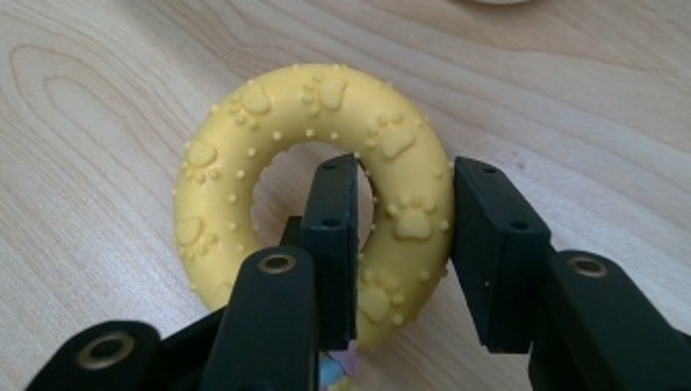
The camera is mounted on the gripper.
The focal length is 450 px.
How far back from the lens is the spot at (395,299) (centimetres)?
Close to 9.5 centimetres.
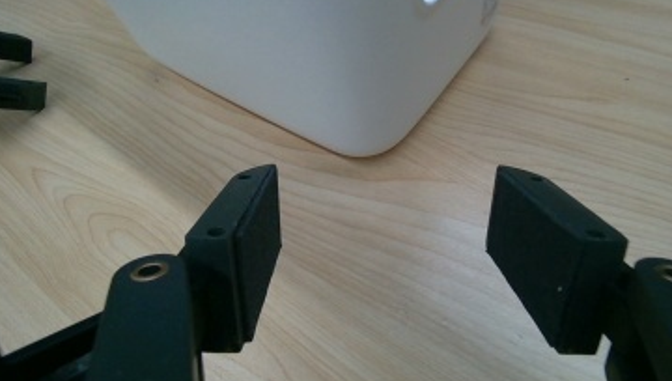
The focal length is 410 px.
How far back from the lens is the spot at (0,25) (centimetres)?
Close to 42.4 centimetres.
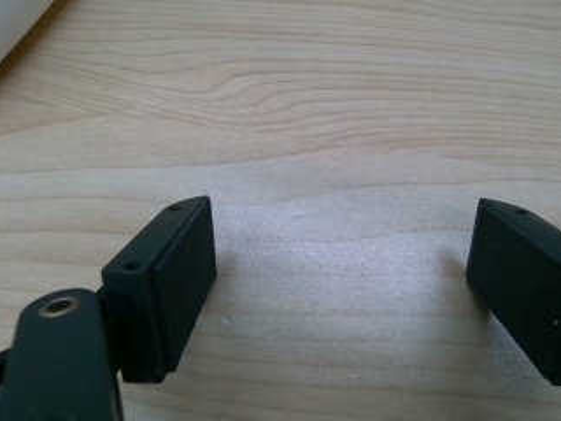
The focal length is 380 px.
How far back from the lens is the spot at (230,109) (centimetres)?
Close to 13.3 centimetres.
